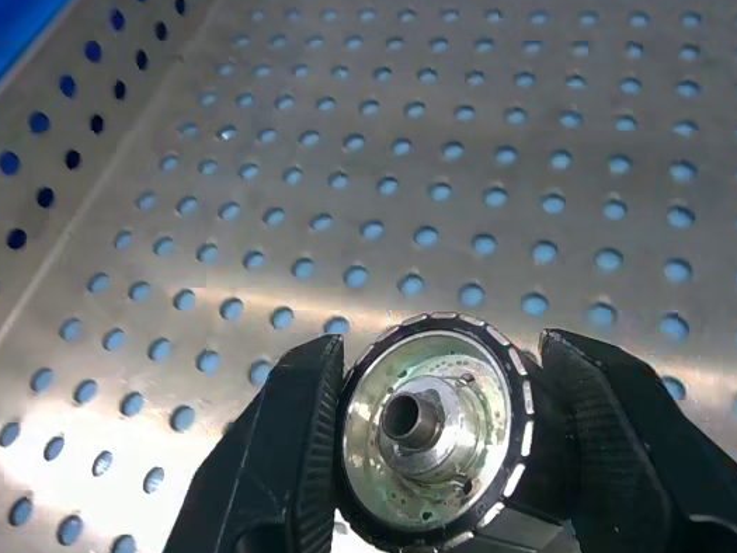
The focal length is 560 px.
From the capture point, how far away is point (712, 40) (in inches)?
7.52

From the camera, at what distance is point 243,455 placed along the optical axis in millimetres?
66

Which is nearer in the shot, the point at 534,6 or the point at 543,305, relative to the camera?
the point at 543,305

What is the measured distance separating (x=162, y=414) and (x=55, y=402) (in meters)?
0.04

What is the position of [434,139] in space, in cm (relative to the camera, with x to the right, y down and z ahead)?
(2.2, -4.7, 19.0)

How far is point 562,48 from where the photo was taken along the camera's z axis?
20.3 centimetres

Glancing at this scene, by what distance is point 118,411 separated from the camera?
0.525 ft

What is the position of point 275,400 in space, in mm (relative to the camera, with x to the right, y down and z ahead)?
(-13, 17, 74)

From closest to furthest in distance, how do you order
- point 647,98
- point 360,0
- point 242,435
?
point 242,435 → point 647,98 → point 360,0

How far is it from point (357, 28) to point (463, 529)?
207 millimetres

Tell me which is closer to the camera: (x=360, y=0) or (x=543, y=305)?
(x=543, y=305)

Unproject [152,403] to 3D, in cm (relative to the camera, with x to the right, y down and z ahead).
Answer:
(-6.2, 3.6, 15.9)

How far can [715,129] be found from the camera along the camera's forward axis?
0.17 metres

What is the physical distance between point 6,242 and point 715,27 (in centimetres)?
24.9

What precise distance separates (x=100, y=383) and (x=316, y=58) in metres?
0.14

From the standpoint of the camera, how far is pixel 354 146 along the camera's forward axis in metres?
0.20

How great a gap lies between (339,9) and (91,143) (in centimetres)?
11.5

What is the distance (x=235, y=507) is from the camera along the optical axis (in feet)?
0.20

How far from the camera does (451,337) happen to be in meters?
0.09

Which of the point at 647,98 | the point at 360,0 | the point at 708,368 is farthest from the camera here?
the point at 360,0

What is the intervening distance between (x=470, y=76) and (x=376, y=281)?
0.09 meters

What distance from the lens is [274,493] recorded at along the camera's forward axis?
61 millimetres

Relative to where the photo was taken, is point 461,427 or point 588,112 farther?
point 588,112
